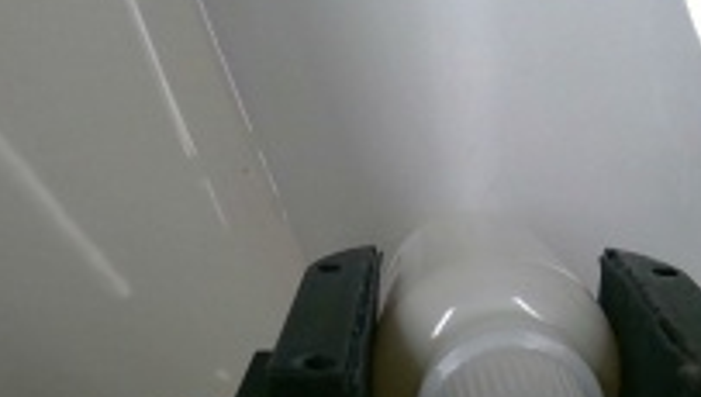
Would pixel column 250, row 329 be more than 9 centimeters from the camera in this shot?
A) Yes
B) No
A) Yes
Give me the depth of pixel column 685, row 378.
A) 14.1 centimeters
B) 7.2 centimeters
B) 7.2 centimeters
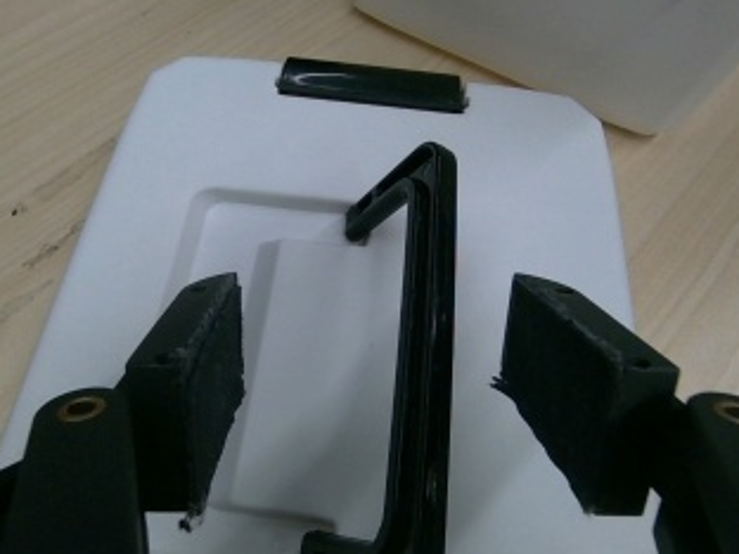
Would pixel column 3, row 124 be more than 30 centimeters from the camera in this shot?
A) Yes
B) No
B) No
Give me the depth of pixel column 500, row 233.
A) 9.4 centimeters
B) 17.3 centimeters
B) 17.3 centimeters
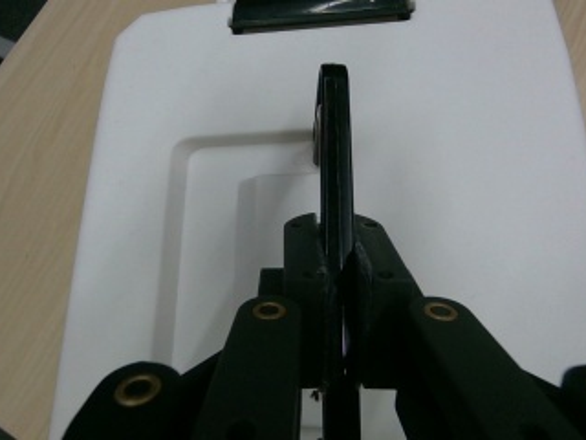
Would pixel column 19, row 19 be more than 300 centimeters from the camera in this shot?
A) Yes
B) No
B) No
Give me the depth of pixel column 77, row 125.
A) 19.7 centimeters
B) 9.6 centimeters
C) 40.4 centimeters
C) 40.4 centimeters
